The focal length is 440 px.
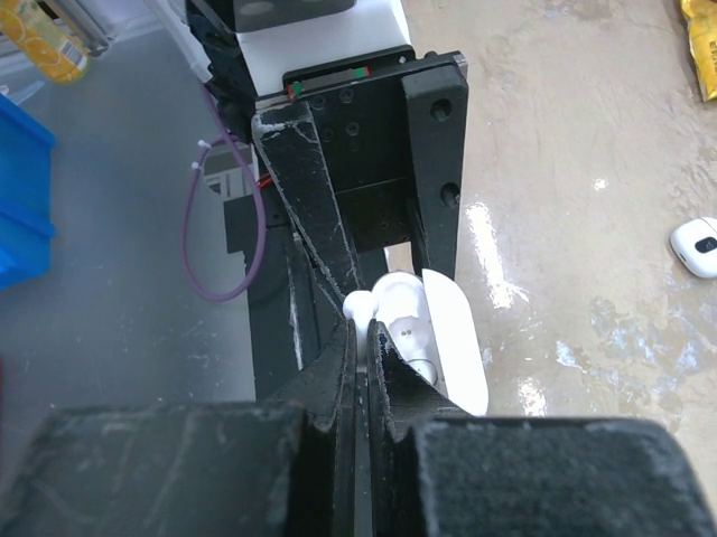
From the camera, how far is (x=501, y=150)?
47.3cm

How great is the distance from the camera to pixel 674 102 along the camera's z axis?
457 mm

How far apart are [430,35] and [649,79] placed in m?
0.252

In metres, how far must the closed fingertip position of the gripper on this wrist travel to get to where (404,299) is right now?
0.029

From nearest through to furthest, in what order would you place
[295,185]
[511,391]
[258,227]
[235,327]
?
[295,185], [511,391], [235,327], [258,227]

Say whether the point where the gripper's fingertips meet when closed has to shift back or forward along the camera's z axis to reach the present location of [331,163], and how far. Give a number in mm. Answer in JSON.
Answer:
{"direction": "forward", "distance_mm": 29}

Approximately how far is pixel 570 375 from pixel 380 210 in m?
0.281

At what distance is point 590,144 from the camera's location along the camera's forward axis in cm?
45.8

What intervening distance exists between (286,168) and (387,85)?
1.80 inches

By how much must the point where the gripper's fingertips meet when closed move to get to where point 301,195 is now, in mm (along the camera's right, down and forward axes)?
(-23, -47, 13)

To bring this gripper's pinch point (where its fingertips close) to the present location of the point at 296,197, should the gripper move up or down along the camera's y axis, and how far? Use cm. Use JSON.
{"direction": "up", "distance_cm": 4.7}

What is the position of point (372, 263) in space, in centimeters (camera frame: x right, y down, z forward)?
(0.5, -1.2, 45.6)

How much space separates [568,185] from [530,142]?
6.3 centimetres

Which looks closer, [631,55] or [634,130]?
[634,130]

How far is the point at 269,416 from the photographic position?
0.111 ft

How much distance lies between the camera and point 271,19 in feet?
0.458

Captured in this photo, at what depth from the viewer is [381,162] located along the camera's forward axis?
7.18 inches

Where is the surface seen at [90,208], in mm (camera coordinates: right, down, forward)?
(-340, -82, 534)

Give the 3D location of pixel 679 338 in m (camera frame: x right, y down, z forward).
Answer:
(0.275, 0.056, 0.384)

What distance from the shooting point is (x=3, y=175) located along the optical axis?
1.602 feet

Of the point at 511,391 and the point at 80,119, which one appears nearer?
the point at 511,391

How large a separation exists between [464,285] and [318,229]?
0.288 metres

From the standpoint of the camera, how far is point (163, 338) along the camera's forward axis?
46.2 centimetres

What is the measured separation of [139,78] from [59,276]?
28.5 centimetres

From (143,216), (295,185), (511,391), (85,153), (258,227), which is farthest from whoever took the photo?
(85,153)

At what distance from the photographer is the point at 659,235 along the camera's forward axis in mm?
416

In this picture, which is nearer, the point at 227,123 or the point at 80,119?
the point at 227,123
